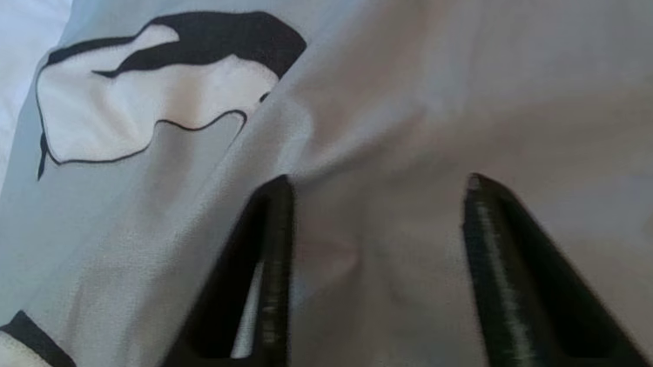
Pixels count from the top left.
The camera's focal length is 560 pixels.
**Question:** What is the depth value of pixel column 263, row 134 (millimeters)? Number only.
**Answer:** 134

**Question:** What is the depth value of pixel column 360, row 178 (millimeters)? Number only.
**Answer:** 134

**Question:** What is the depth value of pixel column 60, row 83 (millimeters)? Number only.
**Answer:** 201

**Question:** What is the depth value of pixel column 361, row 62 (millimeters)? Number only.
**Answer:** 144

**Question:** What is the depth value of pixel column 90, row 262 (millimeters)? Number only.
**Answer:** 135

